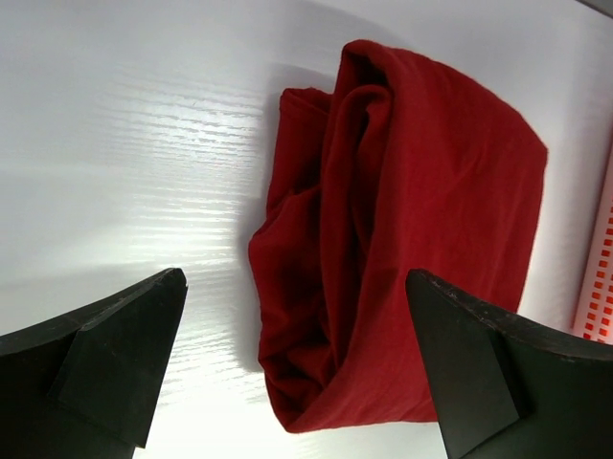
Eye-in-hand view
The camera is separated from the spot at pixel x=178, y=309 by 14 centimeters.
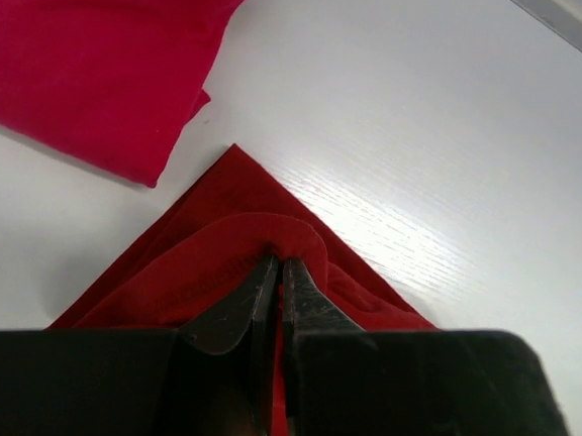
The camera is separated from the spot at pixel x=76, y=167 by 22 centimeters.
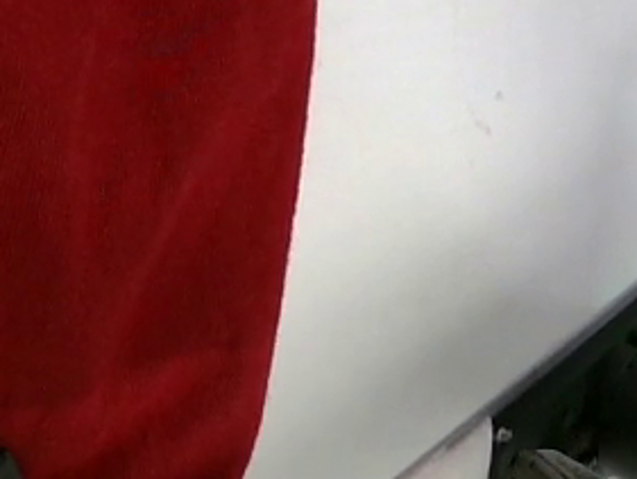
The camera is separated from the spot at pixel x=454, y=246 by 25 centimeters.
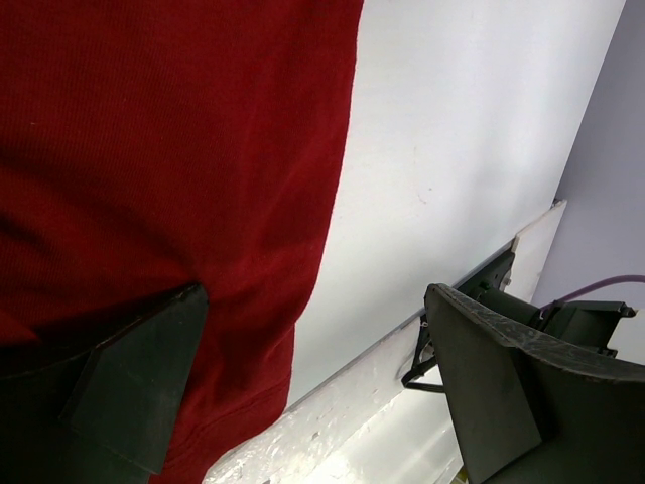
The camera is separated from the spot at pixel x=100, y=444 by 8 centimeters.
